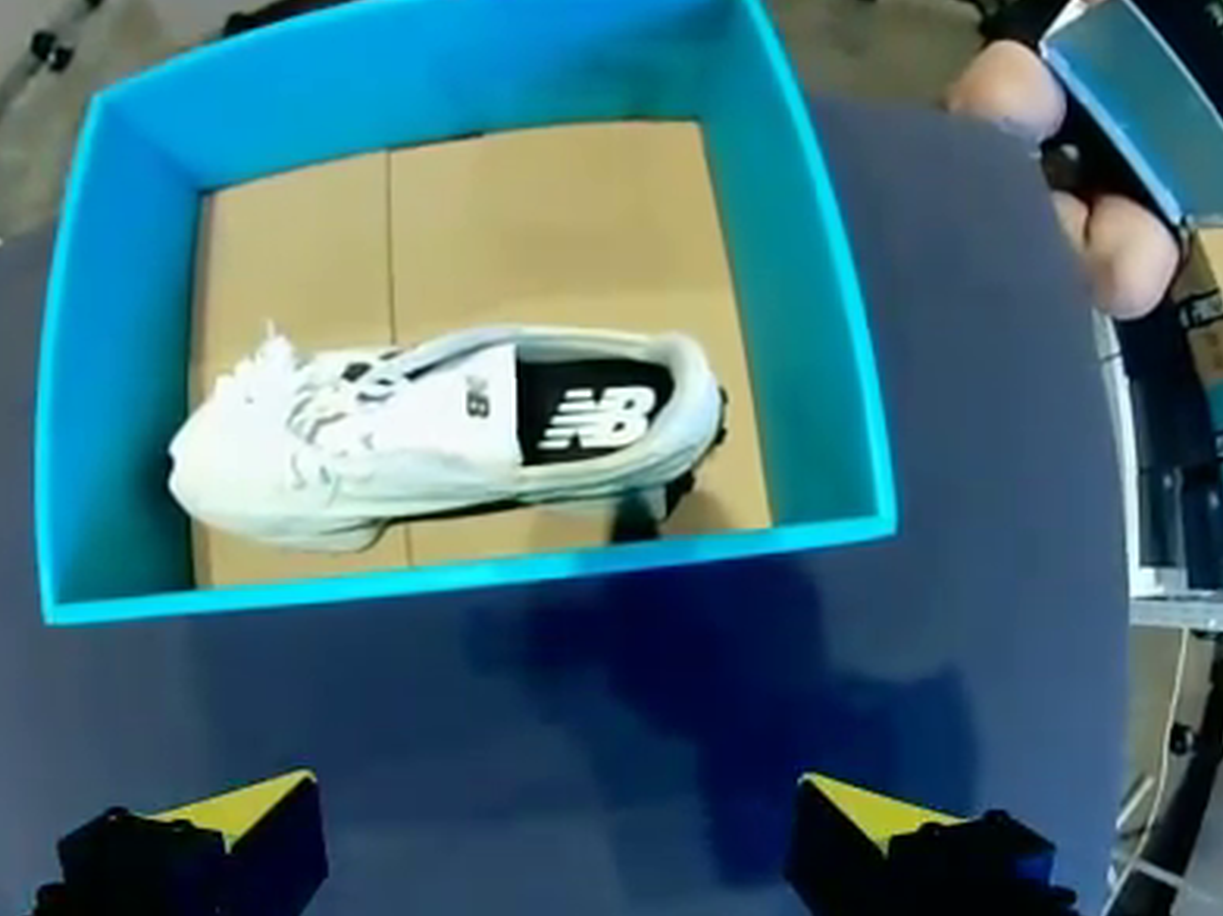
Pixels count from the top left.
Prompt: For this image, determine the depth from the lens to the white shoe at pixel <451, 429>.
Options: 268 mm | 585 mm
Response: 268 mm

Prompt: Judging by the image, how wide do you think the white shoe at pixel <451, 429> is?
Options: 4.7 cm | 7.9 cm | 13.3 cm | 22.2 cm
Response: 7.9 cm

